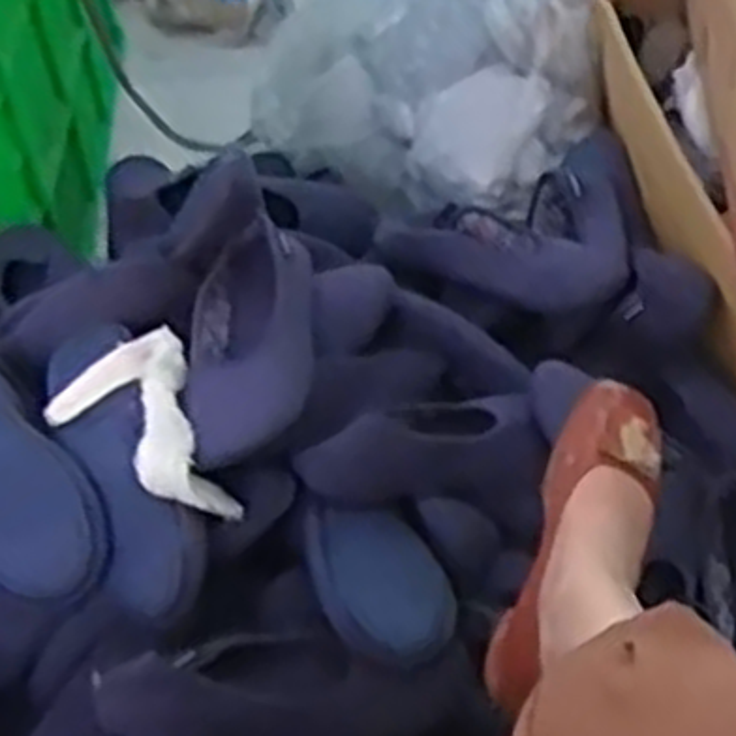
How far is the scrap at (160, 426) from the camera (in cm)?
97.8
